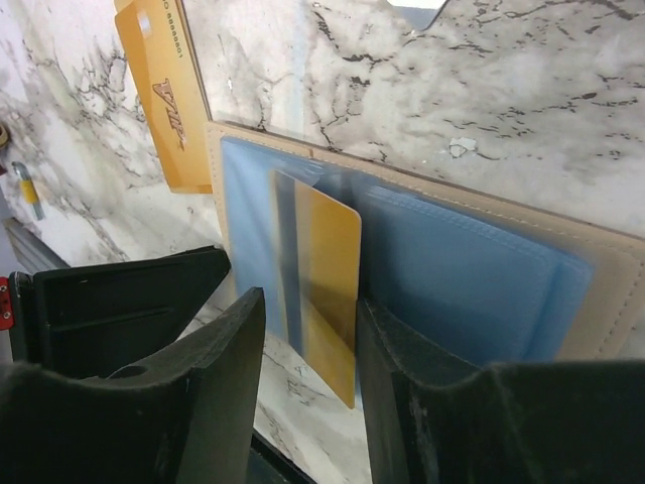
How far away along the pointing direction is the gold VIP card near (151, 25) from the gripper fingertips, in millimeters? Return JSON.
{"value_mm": 107}
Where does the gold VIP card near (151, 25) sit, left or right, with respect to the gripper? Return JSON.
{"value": "left"}
